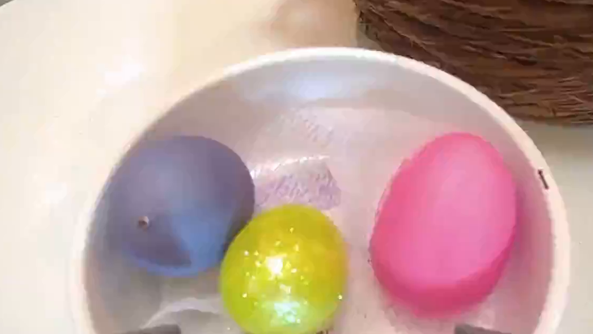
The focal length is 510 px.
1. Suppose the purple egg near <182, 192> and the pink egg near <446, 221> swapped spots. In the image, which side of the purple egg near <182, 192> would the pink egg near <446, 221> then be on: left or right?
left
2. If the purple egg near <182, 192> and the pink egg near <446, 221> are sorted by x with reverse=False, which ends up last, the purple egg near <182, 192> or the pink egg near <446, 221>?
the pink egg
